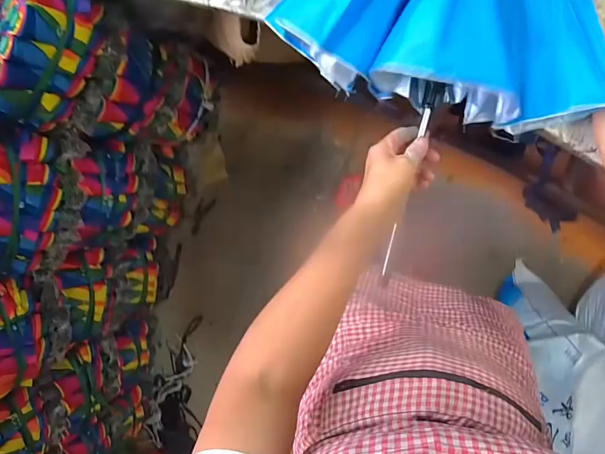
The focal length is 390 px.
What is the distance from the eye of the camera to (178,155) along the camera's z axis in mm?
1261

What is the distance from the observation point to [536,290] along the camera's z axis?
103.0 centimetres

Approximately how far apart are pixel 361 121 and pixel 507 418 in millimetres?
1005

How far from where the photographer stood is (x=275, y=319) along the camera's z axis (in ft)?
1.11

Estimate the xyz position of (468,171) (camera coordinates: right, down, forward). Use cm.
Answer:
(49.9, -17.6, 110.9)

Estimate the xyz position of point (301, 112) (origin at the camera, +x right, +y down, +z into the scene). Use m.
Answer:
(-0.014, -0.347, 1.171)

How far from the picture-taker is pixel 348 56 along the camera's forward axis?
38.1 centimetres

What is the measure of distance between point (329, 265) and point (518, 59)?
31.2cm

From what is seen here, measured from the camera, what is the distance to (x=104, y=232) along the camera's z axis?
0.91 metres

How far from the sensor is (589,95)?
31.6 cm

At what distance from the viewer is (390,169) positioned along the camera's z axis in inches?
15.35

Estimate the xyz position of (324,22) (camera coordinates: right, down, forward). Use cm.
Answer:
(1.1, -20.9, 36.4)

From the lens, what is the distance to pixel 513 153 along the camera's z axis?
1061 millimetres

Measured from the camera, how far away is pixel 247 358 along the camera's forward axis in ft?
1.06
